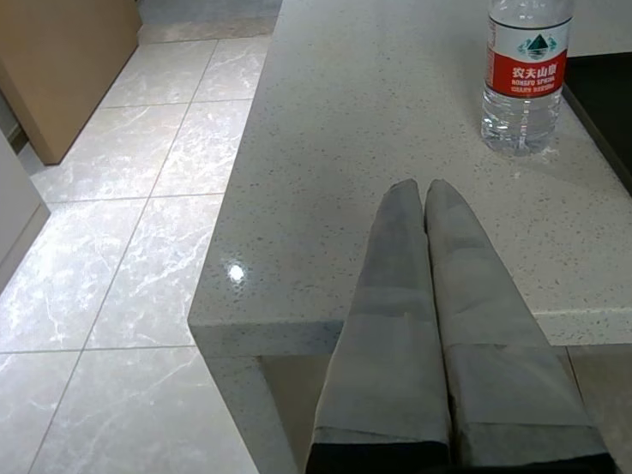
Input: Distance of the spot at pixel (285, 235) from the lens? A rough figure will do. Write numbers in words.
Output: forty-six centimetres
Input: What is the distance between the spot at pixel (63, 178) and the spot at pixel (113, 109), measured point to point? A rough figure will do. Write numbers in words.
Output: fifty-one centimetres
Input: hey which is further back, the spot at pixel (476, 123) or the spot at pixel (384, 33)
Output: the spot at pixel (384, 33)
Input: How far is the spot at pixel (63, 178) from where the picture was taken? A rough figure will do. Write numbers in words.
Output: two hundred eleven centimetres
